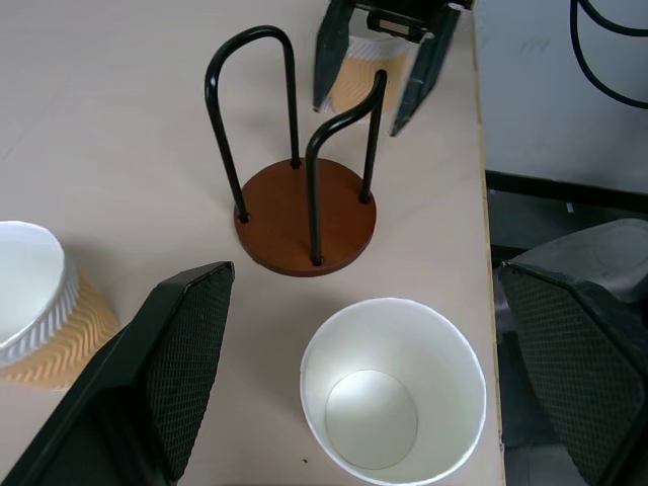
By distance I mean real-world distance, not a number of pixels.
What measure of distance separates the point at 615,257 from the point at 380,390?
0.316 meters

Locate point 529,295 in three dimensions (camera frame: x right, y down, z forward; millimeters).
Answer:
(47, 11, 92)

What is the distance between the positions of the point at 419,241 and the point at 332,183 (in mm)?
80

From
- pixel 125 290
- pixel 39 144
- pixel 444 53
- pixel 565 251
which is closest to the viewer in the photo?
pixel 444 53

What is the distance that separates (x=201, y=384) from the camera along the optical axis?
80 millimetres

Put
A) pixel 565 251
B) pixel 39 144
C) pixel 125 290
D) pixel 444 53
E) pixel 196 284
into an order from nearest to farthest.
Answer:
1. pixel 196 284
2. pixel 444 53
3. pixel 125 290
4. pixel 39 144
5. pixel 565 251

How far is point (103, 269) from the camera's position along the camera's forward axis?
28.0 cm

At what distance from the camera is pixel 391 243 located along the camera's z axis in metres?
0.294

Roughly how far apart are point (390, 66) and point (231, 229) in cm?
17.0

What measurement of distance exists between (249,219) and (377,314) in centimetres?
14.5

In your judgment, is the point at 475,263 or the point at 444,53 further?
the point at 475,263

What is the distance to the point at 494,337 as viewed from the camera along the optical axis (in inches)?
10.22

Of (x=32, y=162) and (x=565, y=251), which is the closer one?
(x=32, y=162)

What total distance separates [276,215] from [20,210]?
0.202 meters

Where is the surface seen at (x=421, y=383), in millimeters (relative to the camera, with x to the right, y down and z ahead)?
(53, 76, 218)

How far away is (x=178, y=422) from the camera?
0.227 ft

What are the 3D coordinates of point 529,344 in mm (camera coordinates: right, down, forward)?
(47, 23, 92)

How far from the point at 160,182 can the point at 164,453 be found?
0.288m

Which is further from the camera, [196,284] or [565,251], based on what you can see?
[565,251]

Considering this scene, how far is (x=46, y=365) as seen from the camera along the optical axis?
0.184 metres

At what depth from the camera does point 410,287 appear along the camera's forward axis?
27.7 centimetres

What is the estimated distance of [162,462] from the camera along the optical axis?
0.065m

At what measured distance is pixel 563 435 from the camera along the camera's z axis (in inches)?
3.05
